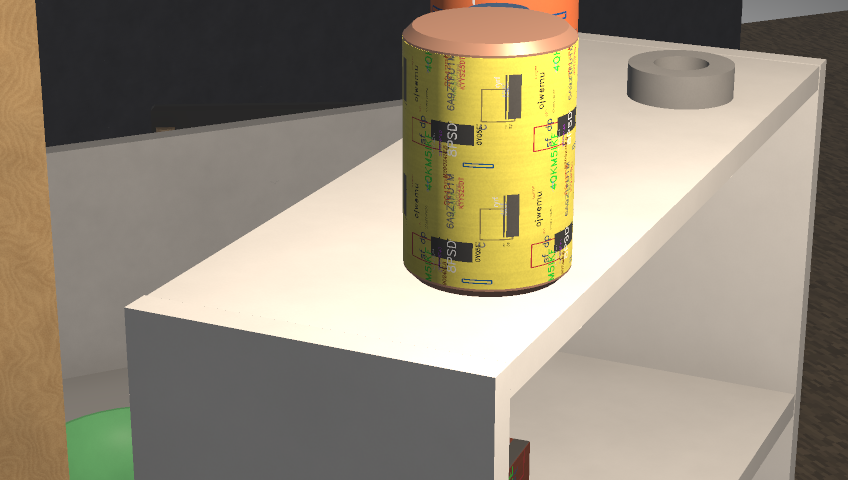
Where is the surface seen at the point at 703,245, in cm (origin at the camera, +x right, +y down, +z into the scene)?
(18.2, 0.4, 122.3)

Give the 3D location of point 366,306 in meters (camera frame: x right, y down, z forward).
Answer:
(-0.024, 0.028, 0.784)

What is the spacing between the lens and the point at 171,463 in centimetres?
79.8

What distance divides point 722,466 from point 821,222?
3762 mm

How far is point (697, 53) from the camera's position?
1105 mm

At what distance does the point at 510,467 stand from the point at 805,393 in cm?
286.5

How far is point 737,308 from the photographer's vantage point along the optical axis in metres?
1.23

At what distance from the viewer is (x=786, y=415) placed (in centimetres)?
121.5

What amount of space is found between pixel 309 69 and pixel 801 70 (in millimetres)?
3626

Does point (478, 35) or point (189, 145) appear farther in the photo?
point (189, 145)

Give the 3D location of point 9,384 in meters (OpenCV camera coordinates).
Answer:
(-0.212, 0.074, 0.958)

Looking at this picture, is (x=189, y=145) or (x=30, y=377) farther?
(x=189, y=145)

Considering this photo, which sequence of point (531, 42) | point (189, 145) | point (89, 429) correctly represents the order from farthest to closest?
point (189, 145), point (89, 429), point (531, 42)

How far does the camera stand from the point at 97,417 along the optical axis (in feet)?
5.33

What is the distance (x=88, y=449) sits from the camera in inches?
63.60

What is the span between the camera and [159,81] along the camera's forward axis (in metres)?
4.35

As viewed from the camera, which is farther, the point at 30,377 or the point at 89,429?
the point at 89,429

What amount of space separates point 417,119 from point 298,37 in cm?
391.9

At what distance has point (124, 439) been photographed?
163.2 cm

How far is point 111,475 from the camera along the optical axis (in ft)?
5.29

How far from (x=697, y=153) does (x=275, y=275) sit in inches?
10.77

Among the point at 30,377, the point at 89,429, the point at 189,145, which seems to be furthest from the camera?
the point at 189,145

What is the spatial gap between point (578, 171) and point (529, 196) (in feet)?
0.59
